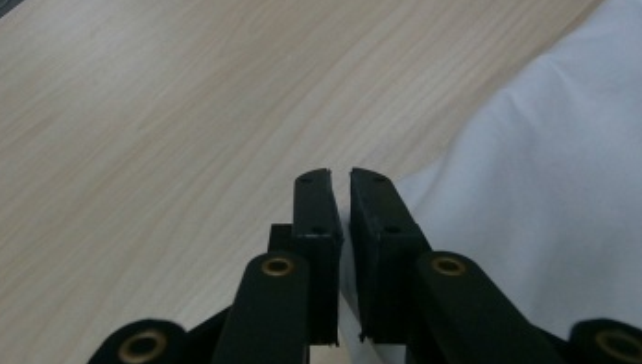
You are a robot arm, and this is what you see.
Comparing point x=591, y=34 and point x=194, y=0, the smaller distance from the camera belongs to point x=591, y=34.
The camera's distance to point x=360, y=111 comes out to 24.7 centimeters.
As far as I can tell, point x=166, y=161 is 24.9 centimeters from the camera.
Seen from the camera, point x=630, y=246 lies at a depth of 20.3 centimeters.
Looking through the camera, point x=594, y=161 is about 21.5 centimeters away.
In this image, the depth of point x=176, y=47 is roughly 27.8 centimeters.
